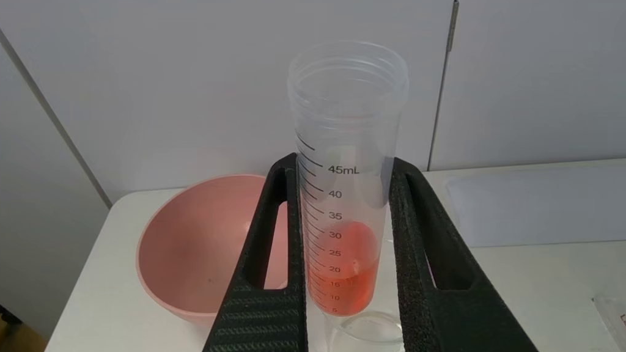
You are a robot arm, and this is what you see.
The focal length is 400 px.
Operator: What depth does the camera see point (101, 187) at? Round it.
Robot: ~48 cm
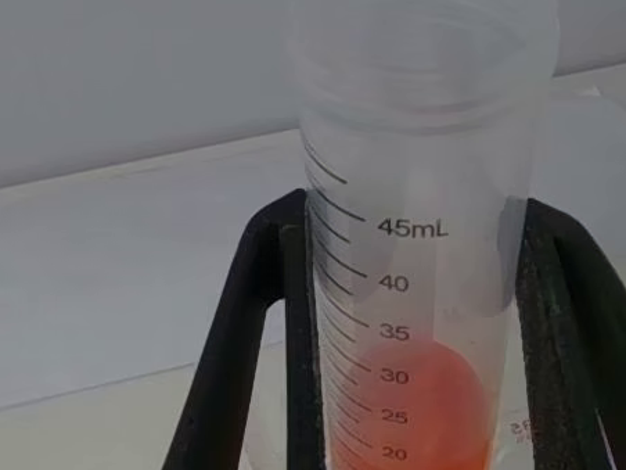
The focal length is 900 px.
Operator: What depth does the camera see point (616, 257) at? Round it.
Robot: ~34 cm
